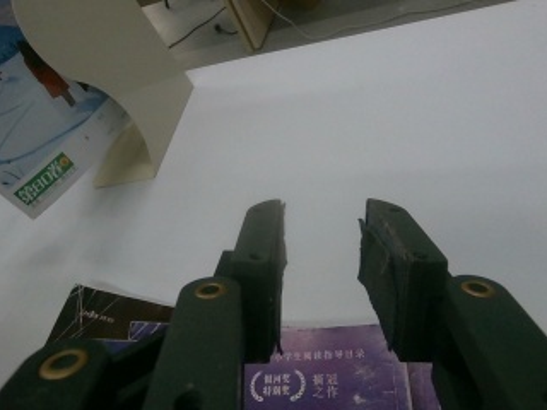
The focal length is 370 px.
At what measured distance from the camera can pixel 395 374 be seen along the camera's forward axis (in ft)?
0.556

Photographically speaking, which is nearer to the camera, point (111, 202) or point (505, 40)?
point (505, 40)

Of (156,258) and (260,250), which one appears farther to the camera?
(156,258)

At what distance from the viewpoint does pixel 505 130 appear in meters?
0.238

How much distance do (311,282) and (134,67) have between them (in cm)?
25.6

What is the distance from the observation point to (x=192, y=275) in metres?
0.272

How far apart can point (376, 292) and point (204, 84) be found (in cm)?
38.4

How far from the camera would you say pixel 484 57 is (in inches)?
11.14

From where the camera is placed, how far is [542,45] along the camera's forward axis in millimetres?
267

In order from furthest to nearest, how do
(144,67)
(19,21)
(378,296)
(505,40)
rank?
(144,67) > (505,40) > (19,21) > (378,296)

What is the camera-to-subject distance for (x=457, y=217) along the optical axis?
21.7 centimetres

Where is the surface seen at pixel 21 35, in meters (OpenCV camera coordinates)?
(-0.172, -0.116, 0.260)

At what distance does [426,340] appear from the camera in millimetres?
75

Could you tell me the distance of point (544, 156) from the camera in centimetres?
21.8

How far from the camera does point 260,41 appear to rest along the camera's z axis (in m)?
1.788

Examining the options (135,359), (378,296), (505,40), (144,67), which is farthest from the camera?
(144,67)

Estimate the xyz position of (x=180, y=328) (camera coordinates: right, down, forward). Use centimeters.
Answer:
(-1.5, 2.0, 6.1)

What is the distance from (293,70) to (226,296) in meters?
0.339

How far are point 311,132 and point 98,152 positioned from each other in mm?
182

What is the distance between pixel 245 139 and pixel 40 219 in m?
0.235

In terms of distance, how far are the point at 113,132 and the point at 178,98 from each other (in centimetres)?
9.2

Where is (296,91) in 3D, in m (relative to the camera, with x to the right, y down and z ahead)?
(0.022, -0.107, 0.350)

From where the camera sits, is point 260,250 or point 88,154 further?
point 88,154
